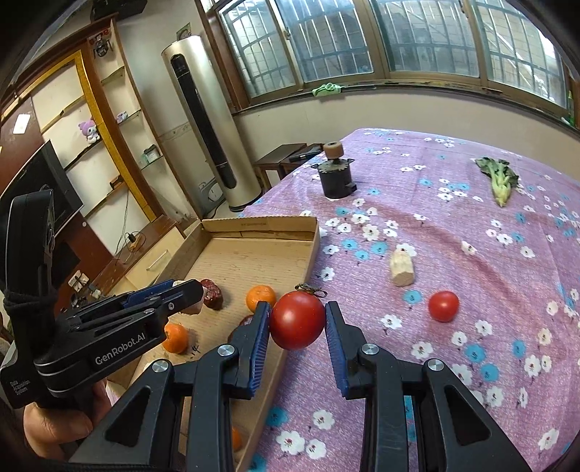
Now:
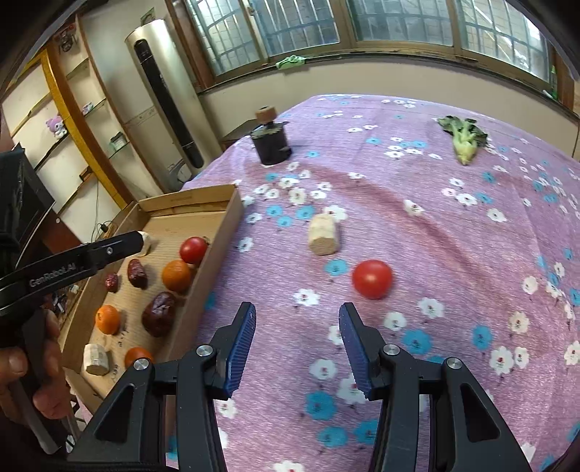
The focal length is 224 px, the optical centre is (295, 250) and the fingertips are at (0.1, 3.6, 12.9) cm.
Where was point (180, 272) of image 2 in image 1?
[268, 297]
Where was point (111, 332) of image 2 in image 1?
[178, 350]
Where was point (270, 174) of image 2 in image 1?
[339, 208]
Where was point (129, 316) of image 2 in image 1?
[200, 336]
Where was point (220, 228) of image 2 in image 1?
[310, 259]
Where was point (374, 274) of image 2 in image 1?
[447, 302]
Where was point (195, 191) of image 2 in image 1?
[271, 219]
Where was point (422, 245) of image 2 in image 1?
[475, 279]
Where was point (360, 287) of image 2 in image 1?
[435, 312]
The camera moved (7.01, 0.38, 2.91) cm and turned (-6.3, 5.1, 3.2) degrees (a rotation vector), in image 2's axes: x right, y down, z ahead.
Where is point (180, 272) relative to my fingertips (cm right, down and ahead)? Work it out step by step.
Match in image 1: (268, 297)
Lens distortion: too large to triangulate
Depth by eye ~ 20.4 cm
Right of the camera ~ -11.7 cm
Down from the camera ~ 2.2 cm
Offset = (right, down, depth) - fingertips = (-11.7, 2.2, 20.4) - (0.1, 3.6, 12.9) = (-11.8, -1.4, 7.5) cm
If I closed now, would that point be between the fingertips? no
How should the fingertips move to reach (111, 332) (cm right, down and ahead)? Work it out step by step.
Match in image 1: (178, 350)
Lens distortion: too large to triangulate
Depth by eye ~ 18.2 cm
Right of the camera ~ -21.5 cm
Down from the camera ~ 9.6 cm
Offset = (right, down, depth) - fingertips = (-21.5, 9.6, 18.2) - (0.1, 3.6, 12.9) = (-21.6, 6.0, 5.3) cm
If I closed now, would that point be between the fingertips? no
